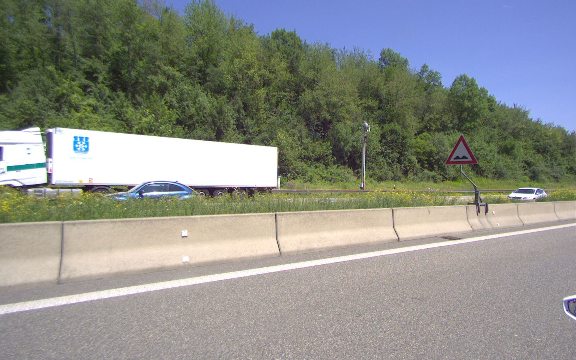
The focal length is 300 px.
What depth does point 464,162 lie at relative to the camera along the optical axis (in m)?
10.5

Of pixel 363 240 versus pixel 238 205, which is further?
pixel 363 240

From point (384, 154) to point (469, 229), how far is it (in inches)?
1625

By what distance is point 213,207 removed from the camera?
640cm

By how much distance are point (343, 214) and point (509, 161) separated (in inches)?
3084

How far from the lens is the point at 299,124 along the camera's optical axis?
40.7m

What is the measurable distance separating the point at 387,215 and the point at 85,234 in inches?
258

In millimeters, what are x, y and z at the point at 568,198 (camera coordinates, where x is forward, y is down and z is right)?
(15714, 820, 14800)

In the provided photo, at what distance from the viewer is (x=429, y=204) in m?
8.68

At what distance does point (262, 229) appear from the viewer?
592 cm

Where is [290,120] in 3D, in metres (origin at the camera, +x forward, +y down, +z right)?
(42.94, -8.56, 0.01)

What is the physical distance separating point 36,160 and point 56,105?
59.9ft

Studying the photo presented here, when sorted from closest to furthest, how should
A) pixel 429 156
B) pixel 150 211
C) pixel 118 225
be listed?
1. pixel 118 225
2. pixel 150 211
3. pixel 429 156

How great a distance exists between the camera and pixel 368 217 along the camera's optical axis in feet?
24.3

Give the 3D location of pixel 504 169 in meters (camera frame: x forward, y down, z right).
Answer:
(65.83, -2.80, 47.72)

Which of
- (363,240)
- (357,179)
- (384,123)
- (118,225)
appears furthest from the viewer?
(384,123)

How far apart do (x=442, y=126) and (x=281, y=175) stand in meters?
57.9

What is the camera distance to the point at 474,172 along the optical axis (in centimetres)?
6466

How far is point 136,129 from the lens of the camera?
2769 cm

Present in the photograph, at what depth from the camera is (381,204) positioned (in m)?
8.04

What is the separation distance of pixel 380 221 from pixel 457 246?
1896 millimetres

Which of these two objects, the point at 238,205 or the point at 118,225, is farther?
the point at 238,205
